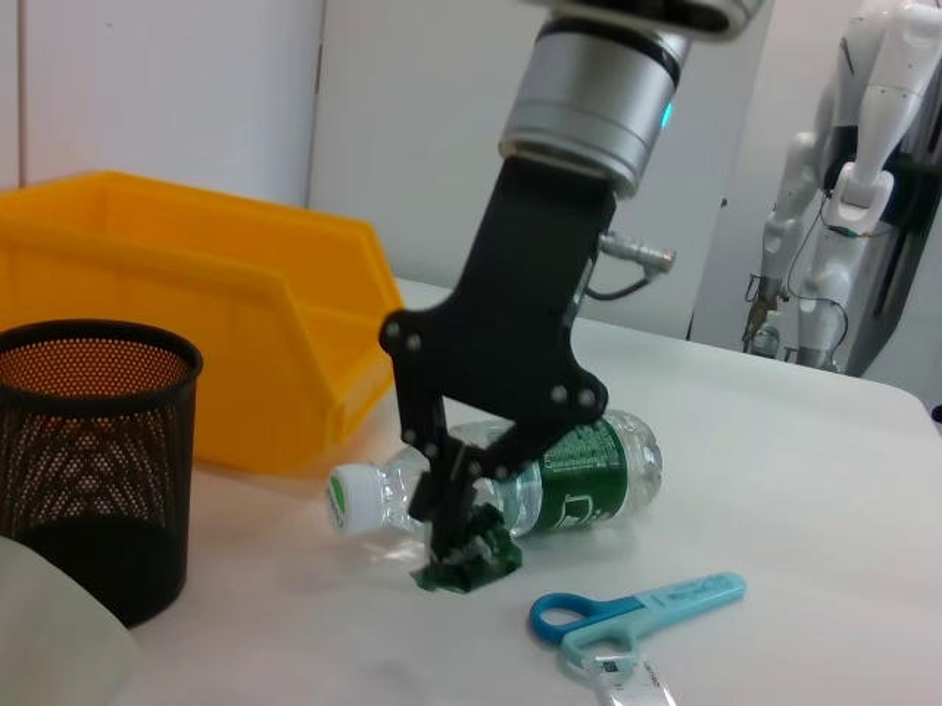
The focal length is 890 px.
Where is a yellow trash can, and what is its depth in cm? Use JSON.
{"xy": [283, 293], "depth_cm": 43.7}
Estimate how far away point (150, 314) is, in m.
0.458
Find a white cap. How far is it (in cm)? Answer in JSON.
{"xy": [355, 486], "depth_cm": 40.9}
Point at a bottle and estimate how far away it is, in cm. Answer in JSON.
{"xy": [599, 474], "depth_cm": 45.5}
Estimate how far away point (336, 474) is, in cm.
41.5
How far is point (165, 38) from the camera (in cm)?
62.5
